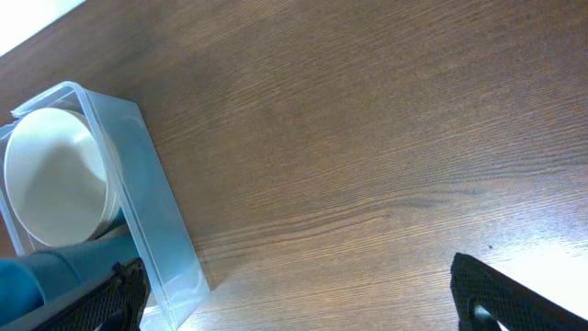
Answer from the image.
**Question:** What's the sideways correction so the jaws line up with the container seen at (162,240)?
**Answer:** About 15.7 centimetres left.

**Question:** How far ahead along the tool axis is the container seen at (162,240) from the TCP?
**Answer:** Still 21.4 centimetres.

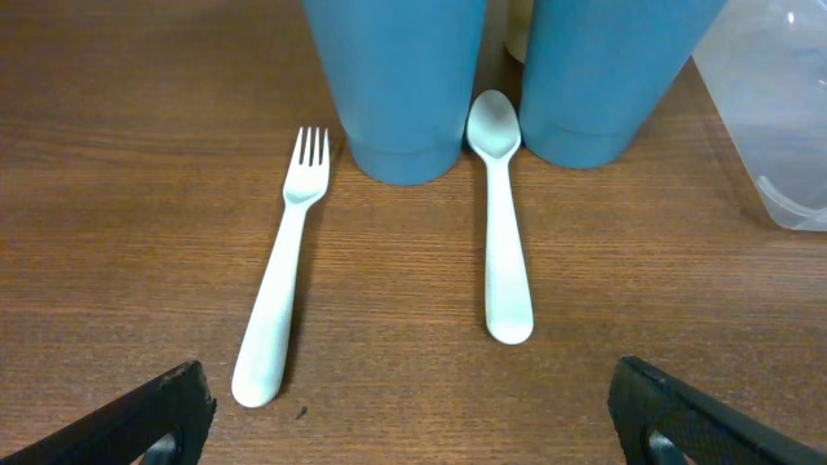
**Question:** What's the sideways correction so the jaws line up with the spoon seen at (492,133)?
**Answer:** About 4.8 centimetres right.

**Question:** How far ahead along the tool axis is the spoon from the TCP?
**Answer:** Still 18.6 centimetres.

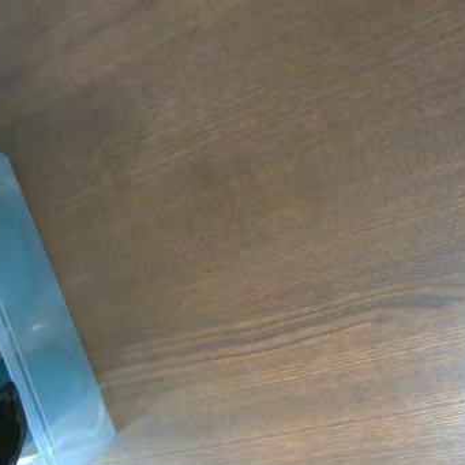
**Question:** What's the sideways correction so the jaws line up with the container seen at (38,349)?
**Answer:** About 15.9 centimetres left.

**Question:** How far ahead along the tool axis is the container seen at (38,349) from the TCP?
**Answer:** Still 21.2 centimetres.

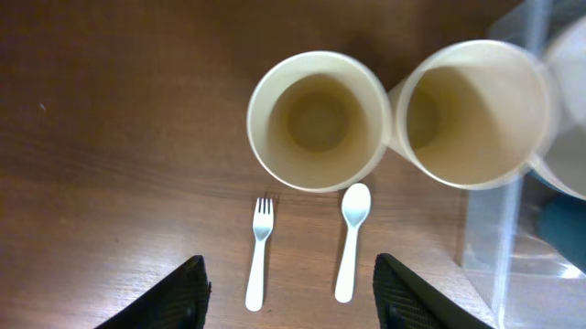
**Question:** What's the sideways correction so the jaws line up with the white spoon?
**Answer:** About 7.7 centimetres right.

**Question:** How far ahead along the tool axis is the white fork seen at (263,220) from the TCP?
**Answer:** Still 23.8 centimetres.

